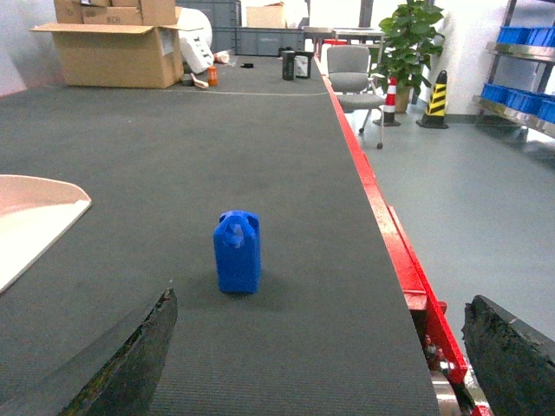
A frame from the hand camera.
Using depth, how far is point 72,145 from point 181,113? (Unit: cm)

Best guess: 39.1 centimeters.

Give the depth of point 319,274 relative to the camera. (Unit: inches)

It's 17.6 inches away.

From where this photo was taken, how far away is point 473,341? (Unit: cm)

Looks like 9.5 centimeters.

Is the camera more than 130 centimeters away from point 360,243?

No

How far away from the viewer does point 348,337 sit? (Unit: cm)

Roughly 35.8 centimeters.

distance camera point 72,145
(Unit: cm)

Somewhere near 88.8 centimeters.

